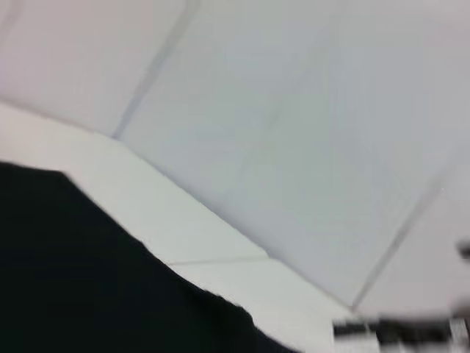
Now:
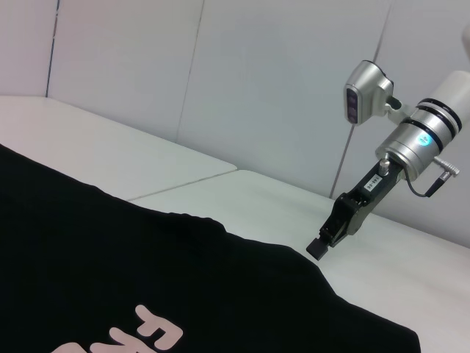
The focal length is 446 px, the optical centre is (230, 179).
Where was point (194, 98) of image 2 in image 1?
[247, 179]
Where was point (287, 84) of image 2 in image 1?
[338, 194]
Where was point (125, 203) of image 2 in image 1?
[167, 268]
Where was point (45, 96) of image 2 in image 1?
[114, 138]
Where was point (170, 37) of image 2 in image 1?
[241, 120]
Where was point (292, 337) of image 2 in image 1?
out of view
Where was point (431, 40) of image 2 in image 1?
out of view
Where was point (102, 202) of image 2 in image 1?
[147, 261]
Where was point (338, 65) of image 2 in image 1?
[392, 191]
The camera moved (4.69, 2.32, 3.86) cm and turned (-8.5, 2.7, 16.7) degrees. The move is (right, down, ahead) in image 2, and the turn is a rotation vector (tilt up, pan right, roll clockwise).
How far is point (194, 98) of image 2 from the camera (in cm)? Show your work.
Match in image 1: (247, 179)
Lens distortion: small
With the camera's turn undone = (247, 179) rotated by (8.5, -2.7, -16.7) degrees = (216, 111)
Parallax in x = 216 - 194 = 22 px
Pixels from centre = 216 - 230 = -14 px
Depth = (focal length * move right - pixels from centre * move ahead) / parallax = (446 * 4.69 - (-14) * 3.86) / 22 = (2091.74 - (-54.04)) / 22 = 2145.78 / 22 = 97.5 cm
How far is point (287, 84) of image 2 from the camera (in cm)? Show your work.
Match in image 1: (338, 194)
Lens distortion: small
With the camera's turn undone = (338, 194) rotated by (8.5, -2.7, -16.7) degrees = (307, 100)
Parallax in x = 307 - 287 = 20 px
Pixels from centre = 307 - 230 = 77 px
Depth = (focal length * move right - pixels from centre * move ahead) / parallax = (446 * 4.69 - 77 * 3.86) / 20 = (2091.74 - 297.22) / 20 = 1794.52 / 20 = 89.7 cm
